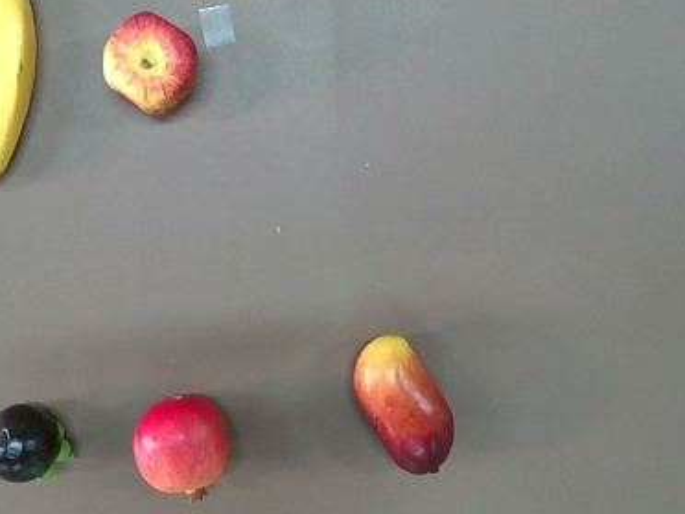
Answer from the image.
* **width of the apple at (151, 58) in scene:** 6.8 cm
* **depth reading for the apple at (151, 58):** 51.1 cm
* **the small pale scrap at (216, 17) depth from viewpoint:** 56.0 cm
